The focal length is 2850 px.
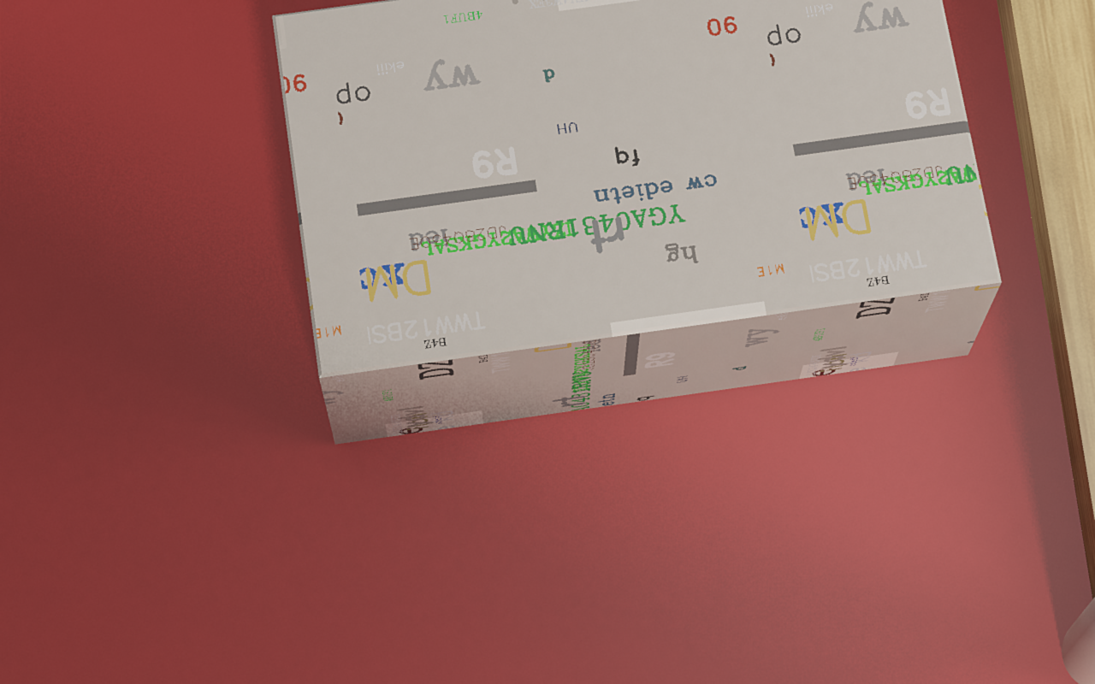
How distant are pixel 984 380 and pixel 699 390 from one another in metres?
0.076

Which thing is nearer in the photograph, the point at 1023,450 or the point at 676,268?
the point at 676,268

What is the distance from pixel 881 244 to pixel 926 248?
0.011 metres

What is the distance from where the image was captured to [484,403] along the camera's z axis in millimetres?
735

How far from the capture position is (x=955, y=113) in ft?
2.351

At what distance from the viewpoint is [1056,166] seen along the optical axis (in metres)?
0.757

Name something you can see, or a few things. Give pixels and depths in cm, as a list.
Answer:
- box (624,200): 70.9 cm

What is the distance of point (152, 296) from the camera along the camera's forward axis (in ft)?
2.504

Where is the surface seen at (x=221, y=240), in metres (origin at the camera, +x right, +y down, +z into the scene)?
(-0.088, -0.027, 0.768)

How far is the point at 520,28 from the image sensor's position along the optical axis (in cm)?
72.3

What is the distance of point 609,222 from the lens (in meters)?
0.707

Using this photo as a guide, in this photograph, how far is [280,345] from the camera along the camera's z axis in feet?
2.490

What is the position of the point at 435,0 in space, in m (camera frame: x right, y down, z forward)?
(-0.028, -0.087, 0.726)

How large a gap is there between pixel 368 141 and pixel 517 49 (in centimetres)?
4.5

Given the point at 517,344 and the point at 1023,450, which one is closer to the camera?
the point at 517,344

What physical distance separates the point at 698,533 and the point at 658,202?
0.092 metres

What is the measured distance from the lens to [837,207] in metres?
0.708
